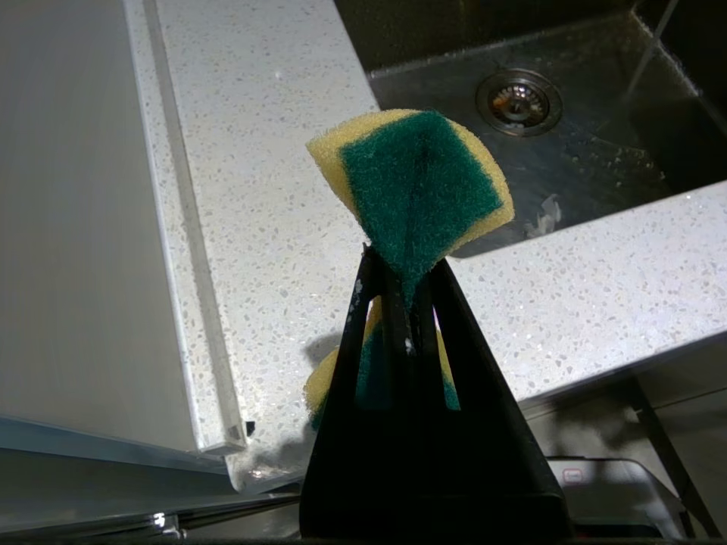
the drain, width Roughly 11.1 centimetres.
